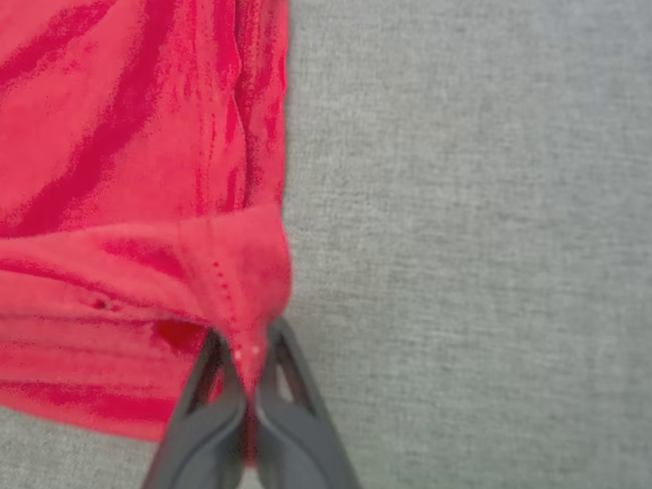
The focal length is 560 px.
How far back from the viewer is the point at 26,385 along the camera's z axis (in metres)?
0.142

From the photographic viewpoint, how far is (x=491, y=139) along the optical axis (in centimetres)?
17.5

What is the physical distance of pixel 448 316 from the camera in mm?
150

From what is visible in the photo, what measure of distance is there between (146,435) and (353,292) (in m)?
0.067

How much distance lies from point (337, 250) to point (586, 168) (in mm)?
74

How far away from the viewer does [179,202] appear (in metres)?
0.163

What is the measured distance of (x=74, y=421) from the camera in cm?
13.9

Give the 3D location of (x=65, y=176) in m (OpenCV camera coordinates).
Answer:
(-0.081, -0.022, 0.166)

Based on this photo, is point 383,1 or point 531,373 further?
point 383,1

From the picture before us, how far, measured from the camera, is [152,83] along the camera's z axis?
183 millimetres

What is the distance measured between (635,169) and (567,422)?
76 mm

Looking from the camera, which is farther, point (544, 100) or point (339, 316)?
point (544, 100)

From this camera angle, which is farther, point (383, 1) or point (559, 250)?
point (383, 1)

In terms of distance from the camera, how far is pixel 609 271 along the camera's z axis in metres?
0.156

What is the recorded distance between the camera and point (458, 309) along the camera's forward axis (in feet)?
0.496

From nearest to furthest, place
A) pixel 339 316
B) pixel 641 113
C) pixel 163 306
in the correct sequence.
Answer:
pixel 163 306, pixel 339 316, pixel 641 113

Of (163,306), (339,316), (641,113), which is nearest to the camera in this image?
(163,306)

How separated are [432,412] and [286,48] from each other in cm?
12.5

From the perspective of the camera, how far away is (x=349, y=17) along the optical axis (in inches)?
7.85

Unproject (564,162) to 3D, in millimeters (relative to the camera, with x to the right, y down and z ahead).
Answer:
(67, -23, 171)

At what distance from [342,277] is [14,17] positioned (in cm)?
16.1

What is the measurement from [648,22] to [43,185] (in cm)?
19.9

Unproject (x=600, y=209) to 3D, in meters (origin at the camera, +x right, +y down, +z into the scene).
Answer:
(0.074, -0.009, 0.164)
